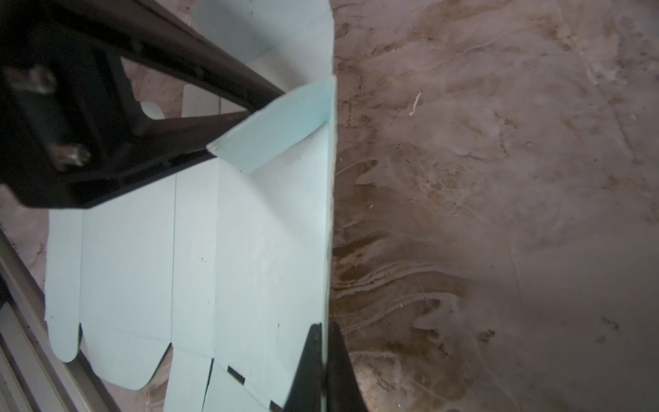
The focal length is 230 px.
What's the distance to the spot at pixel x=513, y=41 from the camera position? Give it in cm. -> 15.8 cm
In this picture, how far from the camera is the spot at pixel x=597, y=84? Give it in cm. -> 14.1 cm
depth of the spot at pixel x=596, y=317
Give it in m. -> 0.121 m
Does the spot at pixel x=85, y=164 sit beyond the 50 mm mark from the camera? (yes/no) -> yes
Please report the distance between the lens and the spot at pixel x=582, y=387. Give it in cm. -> 11.8 cm
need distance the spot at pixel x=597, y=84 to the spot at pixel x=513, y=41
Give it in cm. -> 5.4 cm
